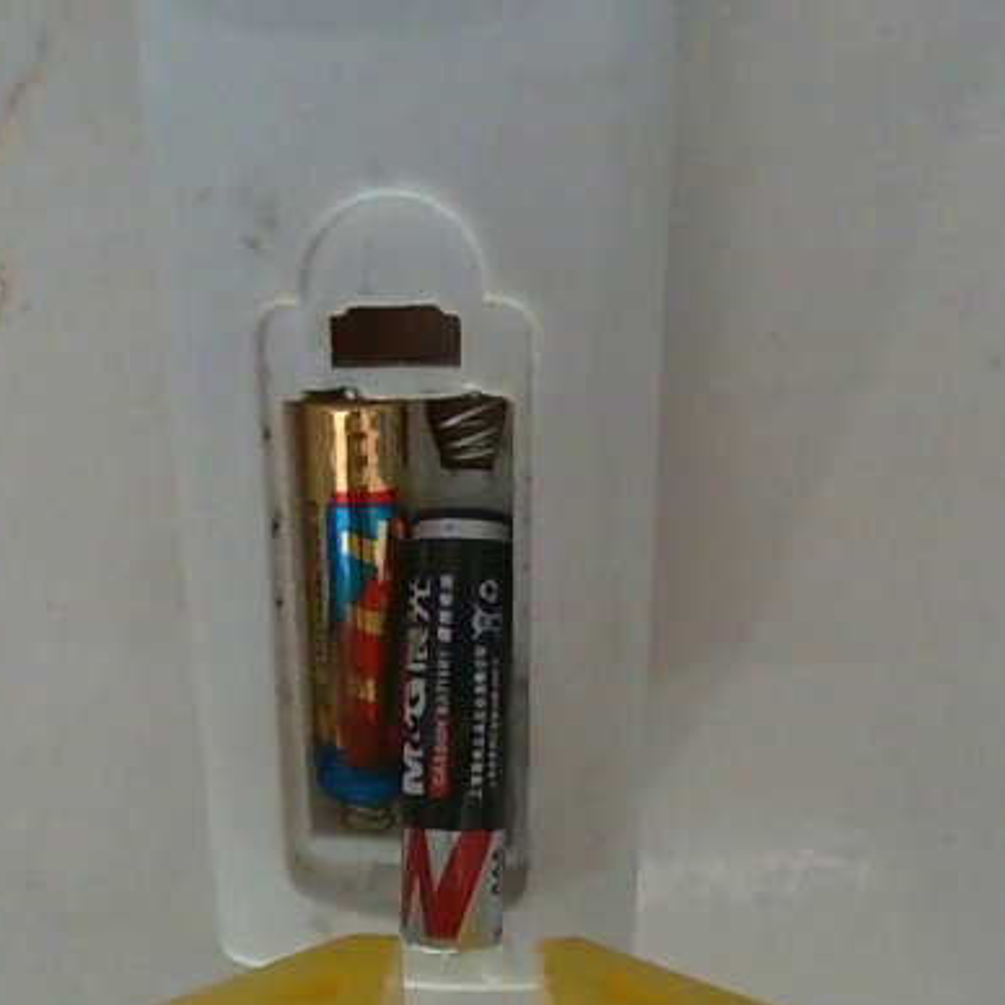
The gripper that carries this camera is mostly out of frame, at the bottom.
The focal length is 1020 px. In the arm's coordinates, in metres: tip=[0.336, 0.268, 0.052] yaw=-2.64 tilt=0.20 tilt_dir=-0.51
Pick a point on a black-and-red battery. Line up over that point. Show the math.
Black-and-red battery: pixel (459, 703)
Where the gripper would land: (476, 951)
Gap right in the picture ~ -0.002 m
Gap up in the picture ~ 0.024 m
Picture right, in the arm's axes = (cos(yaw), sin(yaw)) = (cos(-2.64), sin(-2.64)) = (-0.877, -0.481)
Picture up, in the arm's axes = (-sin(yaw), cos(yaw)) = (0.481, -0.877)
Move = gap right * picture right + gap up * picture up = -0.002 * (-0.877, -0.481) + 0.024 * (0.481, -0.877) = (0.013, -0.020) m
New position = tip + move = (0.336, 0.268) + (0.013, -0.020) = (0.349, 0.248) m
Length of the move = sqrt(0.013**2 + (-0.020)**2) = 0.024 m
Already lined up (within 0.02 m)? 0.024 >= 0.02, so no
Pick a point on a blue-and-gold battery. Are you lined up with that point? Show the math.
Blue-and-gold battery: pixel (356, 622)
Where the gripper would land: (476, 951)
Gap right in the picture ~ -0.013 m
Gap up in the picture ~ 0.031 m
Picture right, in the arm's axes = (cos(yaw), sin(yaw)) = (cos(-2.64), sin(-2.64)) = (-0.877, -0.481)
Picture up, in the arm's axes = (-sin(yaw), cos(yaw)) = (0.481, -0.877)
Move = gap right * picture right + gap up * picture up = -0.013 * (-0.877, -0.481) + 0.031 * (0.481, -0.877) = (0.026, -0.021) m
New position = tip + move = (0.336, 0.268) + (0.026, -0.021) = (0.362, 0.247) m
Length of the move = sqrt(0.026**2 + (-0.021)**2) = 0.033 m
Lined up (within 0.02 m)? 0.033 >= 0.02, so no
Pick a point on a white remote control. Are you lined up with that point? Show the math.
White remote control: pixel (410, 234)
Where the gripper would land: (476, 951)
Gap right in the picture ~ -0.007 m
Gap up in the picture ~ 0.066 m
Picture right, in the arm's axes = (cos(yaw), sin(yaw)) = (cos(-2.64), sin(-2.64)) = (-0.877, -0.481)
Picture up, in the arm's axes = (-sin(yaw), cos(yaw)) = (0.481, -0.877)
Move = gap right * picture right + gap up * picture up = -0.007 * (-0.877, -0.481) + 0.066 * (0.481, -0.877) = (0.038, -0.055) m
New position = tip + move = (0.336, 0.268) + (0.038, -0.055) = (0.374, 0.213) m
Length of the move = sqrt(0.038**2 + (-0.055)**2) = 0.067 m
Lined up (within 0.02 m)? 0.067 >= 0.02, so no
